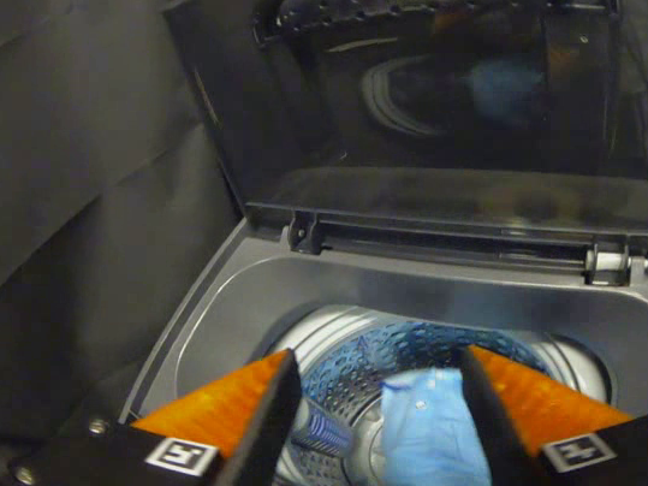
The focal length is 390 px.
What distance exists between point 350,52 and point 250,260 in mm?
181

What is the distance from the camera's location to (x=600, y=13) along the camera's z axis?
11.8 centimetres

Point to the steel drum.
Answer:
[360, 365]

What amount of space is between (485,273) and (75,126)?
649mm

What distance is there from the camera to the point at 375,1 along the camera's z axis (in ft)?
0.53

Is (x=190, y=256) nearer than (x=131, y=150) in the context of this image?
No

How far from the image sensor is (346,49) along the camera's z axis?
194 mm

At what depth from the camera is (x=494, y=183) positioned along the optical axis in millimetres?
234

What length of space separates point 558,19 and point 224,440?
227 mm

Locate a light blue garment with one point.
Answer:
(432, 449)

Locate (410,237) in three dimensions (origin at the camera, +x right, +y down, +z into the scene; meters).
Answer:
(0.059, -0.004, 0.266)

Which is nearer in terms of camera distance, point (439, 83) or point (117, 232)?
point (439, 83)

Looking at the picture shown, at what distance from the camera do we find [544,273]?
218 millimetres

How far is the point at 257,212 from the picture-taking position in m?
0.33

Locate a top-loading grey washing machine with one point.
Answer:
(438,304)

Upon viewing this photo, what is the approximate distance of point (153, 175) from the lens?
0.66 metres

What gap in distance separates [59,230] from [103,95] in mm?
268

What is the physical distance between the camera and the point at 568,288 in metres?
0.20

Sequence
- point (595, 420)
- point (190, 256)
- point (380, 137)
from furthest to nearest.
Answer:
point (190, 256) → point (380, 137) → point (595, 420)

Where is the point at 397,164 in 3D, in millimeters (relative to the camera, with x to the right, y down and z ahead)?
(48, -60, 254)
